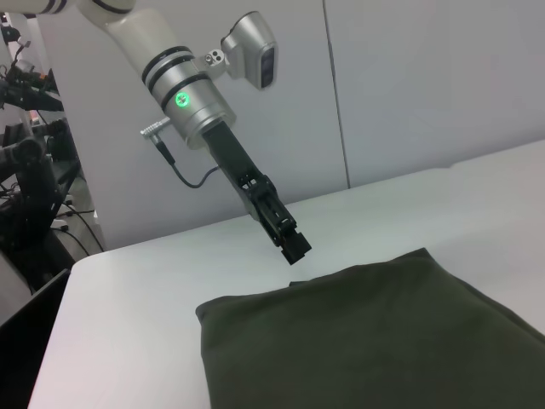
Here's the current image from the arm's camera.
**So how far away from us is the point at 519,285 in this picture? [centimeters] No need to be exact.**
45

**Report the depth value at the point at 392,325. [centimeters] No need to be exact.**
42

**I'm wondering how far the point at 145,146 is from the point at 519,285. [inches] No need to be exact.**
22

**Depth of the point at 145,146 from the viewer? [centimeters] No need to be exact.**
78

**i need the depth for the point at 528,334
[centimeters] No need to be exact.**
38

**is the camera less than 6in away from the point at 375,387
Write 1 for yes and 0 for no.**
0

